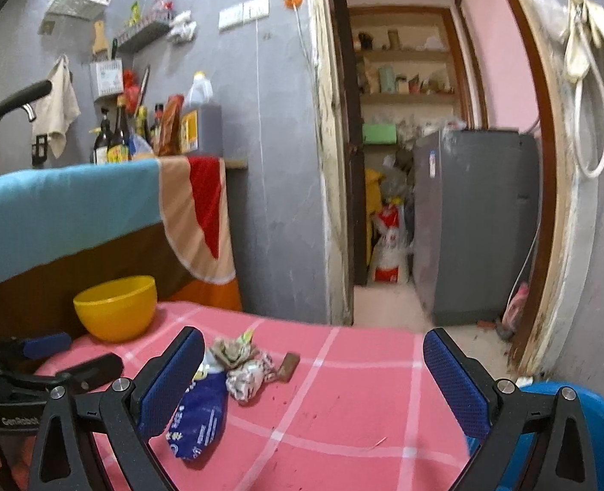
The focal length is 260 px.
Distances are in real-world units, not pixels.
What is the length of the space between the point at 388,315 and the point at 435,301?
0.259m

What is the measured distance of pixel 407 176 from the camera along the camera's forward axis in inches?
52.00

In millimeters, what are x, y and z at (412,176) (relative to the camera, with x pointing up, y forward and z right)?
(368, 1281, 583)

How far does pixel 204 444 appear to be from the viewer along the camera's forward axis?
5.55 inches

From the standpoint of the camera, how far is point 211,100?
501 mm

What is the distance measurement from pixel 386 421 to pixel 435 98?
1.922 m

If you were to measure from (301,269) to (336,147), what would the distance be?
0.327 metres

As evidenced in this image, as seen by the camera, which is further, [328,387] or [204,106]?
[204,106]

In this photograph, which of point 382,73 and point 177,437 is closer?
point 177,437

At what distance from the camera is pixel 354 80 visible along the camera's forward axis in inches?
47.48

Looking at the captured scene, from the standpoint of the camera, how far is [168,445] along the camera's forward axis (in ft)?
0.469

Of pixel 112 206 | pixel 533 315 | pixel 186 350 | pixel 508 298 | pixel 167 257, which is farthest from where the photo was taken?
pixel 508 298

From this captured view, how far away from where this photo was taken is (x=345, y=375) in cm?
22.5

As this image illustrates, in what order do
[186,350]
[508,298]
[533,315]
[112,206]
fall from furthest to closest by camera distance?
[508,298] → [533,315] → [112,206] → [186,350]

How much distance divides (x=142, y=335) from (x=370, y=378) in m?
0.285

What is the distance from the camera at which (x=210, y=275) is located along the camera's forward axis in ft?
1.746

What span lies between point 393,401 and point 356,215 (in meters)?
1.269

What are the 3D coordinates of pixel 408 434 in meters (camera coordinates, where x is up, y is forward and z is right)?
(-0.131, 0.137, 0.073)

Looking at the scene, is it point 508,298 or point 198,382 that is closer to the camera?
point 198,382

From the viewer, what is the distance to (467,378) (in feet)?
0.217

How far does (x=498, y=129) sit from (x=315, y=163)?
0.747m

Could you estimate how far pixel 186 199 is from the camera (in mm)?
452

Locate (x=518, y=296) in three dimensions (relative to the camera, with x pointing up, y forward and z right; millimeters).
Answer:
(-202, 782, 876)
